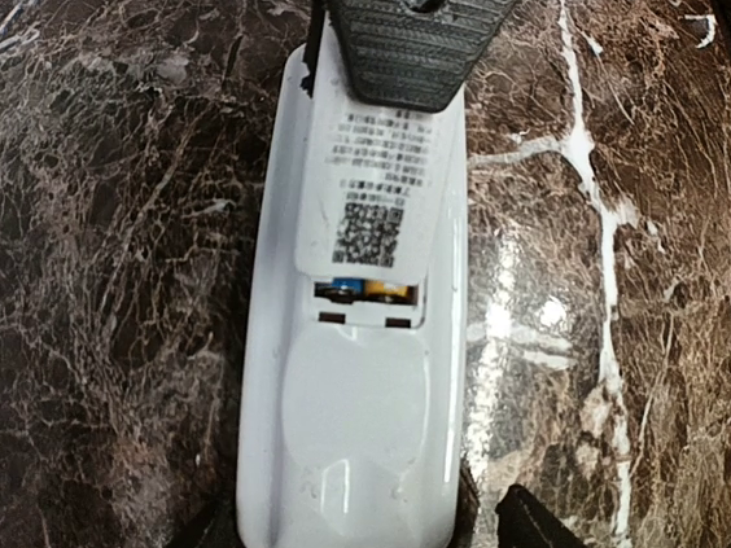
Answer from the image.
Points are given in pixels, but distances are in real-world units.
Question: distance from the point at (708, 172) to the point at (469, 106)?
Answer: approximately 4 in

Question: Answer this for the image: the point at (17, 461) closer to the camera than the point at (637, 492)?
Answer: yep

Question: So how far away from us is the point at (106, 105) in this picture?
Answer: approximately 4 in

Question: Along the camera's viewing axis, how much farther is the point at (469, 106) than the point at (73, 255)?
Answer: approximately 1 in

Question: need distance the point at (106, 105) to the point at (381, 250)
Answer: approximately 4 in

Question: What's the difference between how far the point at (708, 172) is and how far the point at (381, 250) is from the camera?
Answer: approximately 3 in

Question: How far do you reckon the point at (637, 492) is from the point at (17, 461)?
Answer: approximately 7 in

